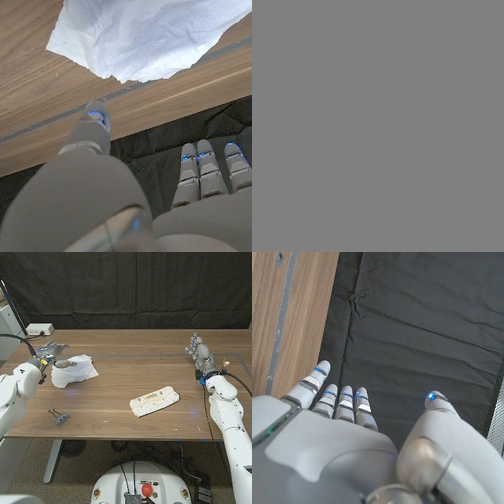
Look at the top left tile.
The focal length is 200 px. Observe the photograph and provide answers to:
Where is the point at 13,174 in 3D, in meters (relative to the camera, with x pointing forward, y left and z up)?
(0.959, 0.482, -0.202)

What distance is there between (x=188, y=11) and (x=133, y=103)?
22.5 centimetres

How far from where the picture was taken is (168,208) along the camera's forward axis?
65.7 cm

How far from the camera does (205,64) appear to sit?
0.323 m

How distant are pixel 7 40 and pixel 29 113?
6.90 inches

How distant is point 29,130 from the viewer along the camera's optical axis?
1.502 feet

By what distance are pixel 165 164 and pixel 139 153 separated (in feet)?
0.333

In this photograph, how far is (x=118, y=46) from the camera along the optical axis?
240mm

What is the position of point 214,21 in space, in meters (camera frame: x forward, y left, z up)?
(0.232, -0.107, 0.113)

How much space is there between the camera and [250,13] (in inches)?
9.20

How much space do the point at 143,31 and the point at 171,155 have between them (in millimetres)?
491

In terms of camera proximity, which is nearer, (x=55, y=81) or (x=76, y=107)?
(x=55, y=81)

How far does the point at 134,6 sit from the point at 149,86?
17.2 centimetres

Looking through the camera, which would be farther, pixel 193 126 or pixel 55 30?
pixel 193 126

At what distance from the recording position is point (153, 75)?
0.322 meters

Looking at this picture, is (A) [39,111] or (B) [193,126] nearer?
(A) [39,111]

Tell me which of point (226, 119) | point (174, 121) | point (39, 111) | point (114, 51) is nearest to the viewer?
point (114, 51)

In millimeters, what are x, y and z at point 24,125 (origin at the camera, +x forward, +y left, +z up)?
(428, 191, -1)

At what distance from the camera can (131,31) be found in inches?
8.91

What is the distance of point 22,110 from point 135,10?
259 mm

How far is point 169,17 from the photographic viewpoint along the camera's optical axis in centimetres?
22.1

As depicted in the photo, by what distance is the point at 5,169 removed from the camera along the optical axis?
0.757m

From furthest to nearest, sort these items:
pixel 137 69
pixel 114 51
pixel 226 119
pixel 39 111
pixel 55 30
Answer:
pixel 226 119
pixel 39 111
pixel 137 69
pixel 114 51
pixel 55 30
